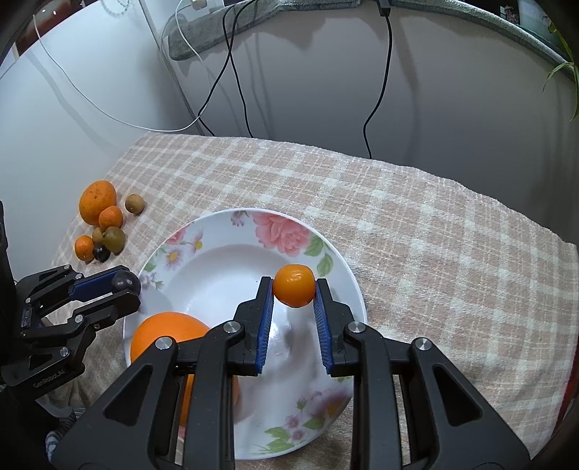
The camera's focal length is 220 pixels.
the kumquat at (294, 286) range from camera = 0.109 m
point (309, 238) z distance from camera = 0.147 m
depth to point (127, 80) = 0.310 m
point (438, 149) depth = 0.297 m
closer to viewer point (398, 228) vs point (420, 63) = point (398, 228)
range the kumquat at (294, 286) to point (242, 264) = 0.070 m
